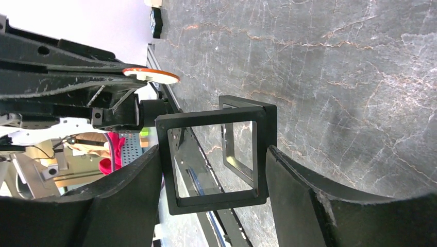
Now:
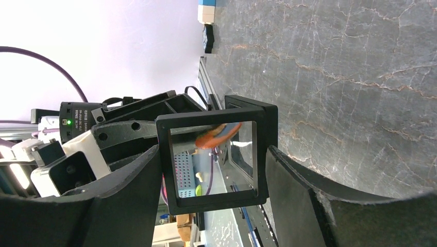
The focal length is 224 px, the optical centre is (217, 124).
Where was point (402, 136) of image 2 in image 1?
[343, 86]
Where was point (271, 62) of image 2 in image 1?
[224, 37]
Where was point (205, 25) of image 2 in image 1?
[153, 8]
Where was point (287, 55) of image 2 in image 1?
[239, 28]
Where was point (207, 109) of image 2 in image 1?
[158, 96]
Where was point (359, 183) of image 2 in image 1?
[308, 137]
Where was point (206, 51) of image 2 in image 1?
[154, 36]
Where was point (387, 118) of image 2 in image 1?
[330, 72]
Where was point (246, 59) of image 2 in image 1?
[197, 39]
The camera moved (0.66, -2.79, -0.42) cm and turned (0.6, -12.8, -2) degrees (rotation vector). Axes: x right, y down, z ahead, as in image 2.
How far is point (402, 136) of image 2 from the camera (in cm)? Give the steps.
Same point in image 1: (343, 86)
Lens distortion: small
Without the rotation = (343, 86) rotated by (-0.6, 12.8, 2) degrees = (421, 88)
Shift in y = 88 - 136 = -48 px
Pixels from centre = 88 - 124 = -36 px
Depth = (focal length × move down - pixels from centre × move ahead) / shift = (224 × (-2.79) - (-36) × (-0.42)) / (-48) = (-624.96 - 15.12) / (-48) = -640.08 / (-48) = 13.3 cm
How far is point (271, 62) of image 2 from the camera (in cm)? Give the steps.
Same point in image 1: (224, 37)
Lens distortion: small
Without the rotation = (224, 37) rotated by (-0.6, 12.8, 2) degrees = (278, 38)
Shift in y = 38 - 62 = -24 px
Pixels from centre = 38 - 124 = -86 px
Depth = (focal length × move down - pixels from centre × move ahead) / shift = (224 × (-2.79) - (-86) × (-0.42)) / (-24) = (-624.96 - 36.12) / (-24) = -661.08 / (-24) = 27.5 cm
